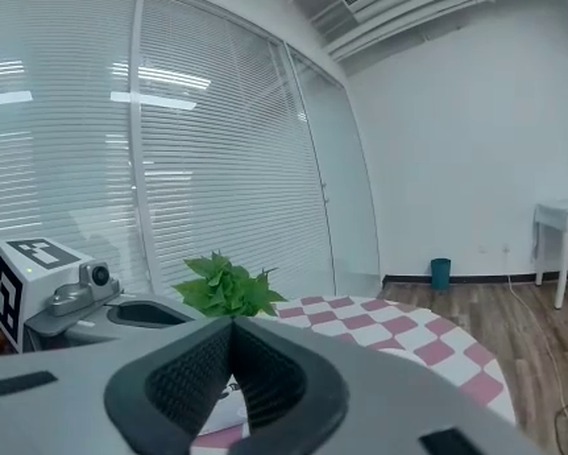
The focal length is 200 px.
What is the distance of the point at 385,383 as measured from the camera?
88mm

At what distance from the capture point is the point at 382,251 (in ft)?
7.680

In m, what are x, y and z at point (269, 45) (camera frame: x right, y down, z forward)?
(-0.035, -1.294, 1.126)

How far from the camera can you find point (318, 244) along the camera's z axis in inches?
49.96

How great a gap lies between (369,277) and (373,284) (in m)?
0.160

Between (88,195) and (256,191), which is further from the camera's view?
(256,191)

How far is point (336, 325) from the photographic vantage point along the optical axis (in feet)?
1.849

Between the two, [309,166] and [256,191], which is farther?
[309,166]

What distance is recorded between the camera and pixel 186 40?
0.643m

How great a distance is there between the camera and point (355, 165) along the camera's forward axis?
191.9 centimetres

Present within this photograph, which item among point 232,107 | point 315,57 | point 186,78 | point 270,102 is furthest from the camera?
point 315,57

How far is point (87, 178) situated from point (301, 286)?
3.553ft

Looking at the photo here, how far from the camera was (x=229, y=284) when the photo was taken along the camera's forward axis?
400 mm

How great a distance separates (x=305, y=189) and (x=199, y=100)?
75.4 centimetres

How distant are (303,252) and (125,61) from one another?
1.233 m

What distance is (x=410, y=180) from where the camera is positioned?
6.825 ft

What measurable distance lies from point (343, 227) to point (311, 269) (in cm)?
53.0

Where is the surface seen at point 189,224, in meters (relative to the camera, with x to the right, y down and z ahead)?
(-0.329, -0.008, 0.642)

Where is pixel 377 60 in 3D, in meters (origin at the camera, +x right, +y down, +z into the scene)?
(1.257, -1.996, 1.981)

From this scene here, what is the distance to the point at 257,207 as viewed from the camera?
89.9cm

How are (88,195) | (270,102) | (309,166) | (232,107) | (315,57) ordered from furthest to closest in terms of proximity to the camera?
(315,57), (309,166), (270,102), (232,107), (88,195)

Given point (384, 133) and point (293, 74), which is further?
point (384, 133)

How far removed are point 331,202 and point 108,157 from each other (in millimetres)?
1325
